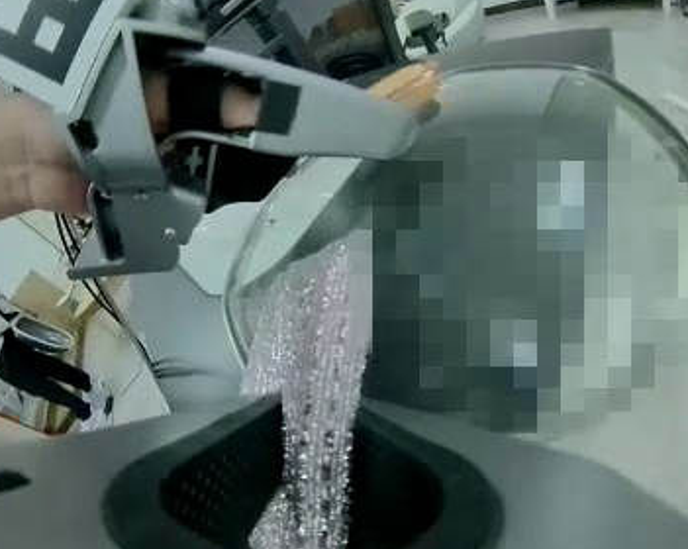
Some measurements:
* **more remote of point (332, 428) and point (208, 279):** point (208, 279)
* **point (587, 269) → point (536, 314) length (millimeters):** 31
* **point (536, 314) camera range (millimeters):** 109
